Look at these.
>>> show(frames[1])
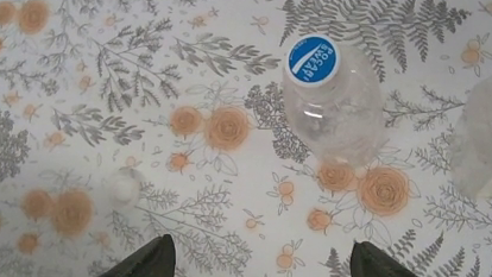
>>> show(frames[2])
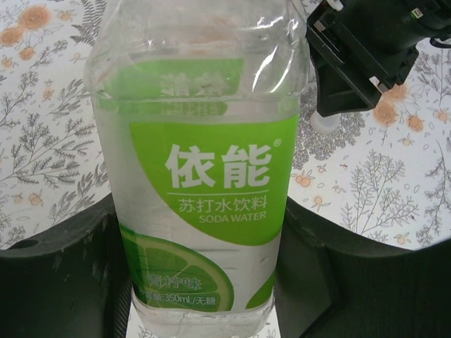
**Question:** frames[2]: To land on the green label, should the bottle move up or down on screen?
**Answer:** Down.

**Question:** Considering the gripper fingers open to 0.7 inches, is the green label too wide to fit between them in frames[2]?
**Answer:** Yes.

